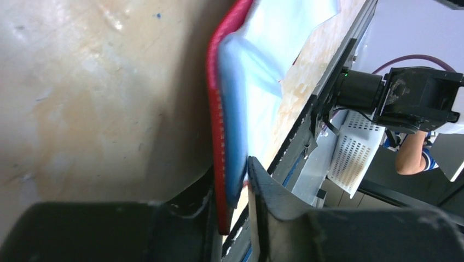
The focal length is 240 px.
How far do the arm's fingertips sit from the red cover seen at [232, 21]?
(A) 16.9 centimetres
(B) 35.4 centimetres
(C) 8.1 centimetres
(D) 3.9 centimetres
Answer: C
